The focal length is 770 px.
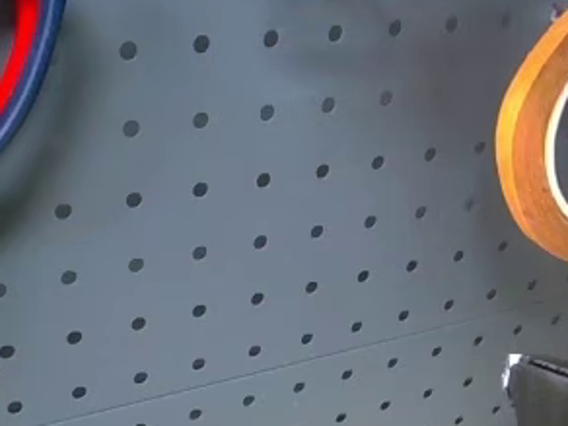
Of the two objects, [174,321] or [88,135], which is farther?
[174,321]

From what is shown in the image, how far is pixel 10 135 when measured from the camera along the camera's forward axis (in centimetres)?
20.6

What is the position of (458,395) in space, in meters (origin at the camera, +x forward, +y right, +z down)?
(0.400, 0.089, 0.095)

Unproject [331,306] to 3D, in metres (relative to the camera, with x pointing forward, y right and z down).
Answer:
(0.337, 0.020, 0.041)

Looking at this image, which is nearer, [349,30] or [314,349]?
[349,30]

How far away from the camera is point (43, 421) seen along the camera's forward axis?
28.7 cm

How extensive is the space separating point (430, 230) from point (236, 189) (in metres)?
0.100

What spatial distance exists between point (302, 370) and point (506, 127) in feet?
0.439

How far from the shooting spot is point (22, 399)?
278 mm

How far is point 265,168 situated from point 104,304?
0.258ft

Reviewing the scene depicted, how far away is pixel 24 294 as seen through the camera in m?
0.262

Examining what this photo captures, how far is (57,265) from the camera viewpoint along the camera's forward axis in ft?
0.867

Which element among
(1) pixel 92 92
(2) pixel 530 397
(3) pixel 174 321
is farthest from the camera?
(3) pixel 174 321

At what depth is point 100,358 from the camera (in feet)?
0.947

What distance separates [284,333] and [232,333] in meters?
0.026

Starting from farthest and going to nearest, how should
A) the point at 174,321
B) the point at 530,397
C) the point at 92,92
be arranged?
the point at 174,321 > the point at 92,92 > the point at 530,397

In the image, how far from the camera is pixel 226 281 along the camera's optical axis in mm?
304

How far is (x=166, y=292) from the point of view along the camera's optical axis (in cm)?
29.2

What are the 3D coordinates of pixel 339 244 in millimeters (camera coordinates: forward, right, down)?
(324, 22, 13)

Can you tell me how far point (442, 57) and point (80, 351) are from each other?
17.9 cm

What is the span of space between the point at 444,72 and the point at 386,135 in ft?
0.108

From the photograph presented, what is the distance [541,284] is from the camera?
395 mm

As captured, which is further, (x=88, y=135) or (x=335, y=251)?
(x=335, y=251)
